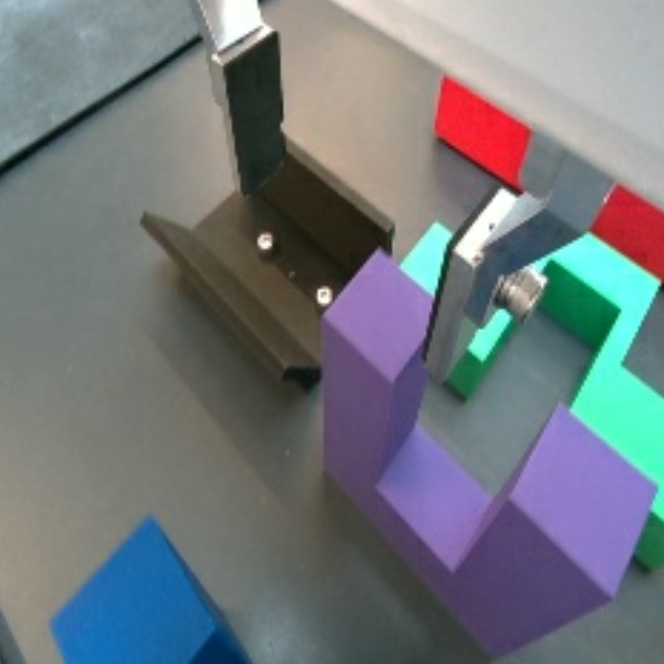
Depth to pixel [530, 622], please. About 15.0 cm.
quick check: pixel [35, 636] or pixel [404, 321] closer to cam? Pixel [404, 321].
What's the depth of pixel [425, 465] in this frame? About 19.6 cm.
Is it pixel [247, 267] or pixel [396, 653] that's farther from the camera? Pixel [247, 267].
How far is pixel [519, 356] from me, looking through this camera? About 26.1 cm.
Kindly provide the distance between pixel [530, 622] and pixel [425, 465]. About 6.1 cm.
